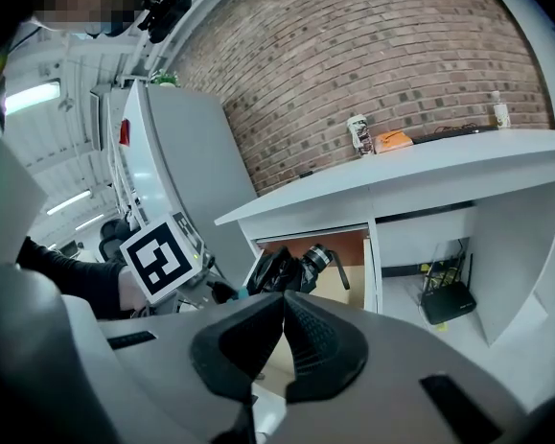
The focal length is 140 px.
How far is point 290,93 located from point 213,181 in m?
0.629

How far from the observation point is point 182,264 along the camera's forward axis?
0.117 m

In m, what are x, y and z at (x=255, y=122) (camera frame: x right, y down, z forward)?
(-0.141, -0.621, 0.793)

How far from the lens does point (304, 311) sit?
80mm

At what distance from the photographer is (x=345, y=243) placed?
0.282 meters

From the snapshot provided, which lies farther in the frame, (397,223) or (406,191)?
(397,223)

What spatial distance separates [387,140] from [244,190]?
0.779 metres

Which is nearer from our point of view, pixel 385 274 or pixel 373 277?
pixel 373 277

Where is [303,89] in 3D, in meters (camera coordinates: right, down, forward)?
(0.128, -0.687, 0.587)

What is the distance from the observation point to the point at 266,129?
2.566 ft

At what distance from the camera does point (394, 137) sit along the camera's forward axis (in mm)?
439

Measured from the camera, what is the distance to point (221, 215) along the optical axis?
0.700m

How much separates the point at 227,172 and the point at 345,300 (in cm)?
79.4

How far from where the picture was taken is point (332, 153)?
0.673 meters

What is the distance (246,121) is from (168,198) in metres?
0.682

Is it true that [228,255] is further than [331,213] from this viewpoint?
Yes

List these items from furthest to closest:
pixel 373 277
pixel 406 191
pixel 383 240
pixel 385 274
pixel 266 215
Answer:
pixel 385 274, pixel 383 240, pixel 266 215, pixel 373 277, pixel 406 191

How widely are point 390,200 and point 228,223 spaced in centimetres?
68.5

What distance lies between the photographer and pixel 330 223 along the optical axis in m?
0.259

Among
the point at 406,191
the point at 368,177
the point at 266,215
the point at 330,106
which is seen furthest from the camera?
the point at 330,106

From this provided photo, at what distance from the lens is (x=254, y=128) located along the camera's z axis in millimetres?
813

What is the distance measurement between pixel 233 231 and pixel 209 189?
0.245 metres

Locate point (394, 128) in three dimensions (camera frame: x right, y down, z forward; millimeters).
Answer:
(529, -430, 475)
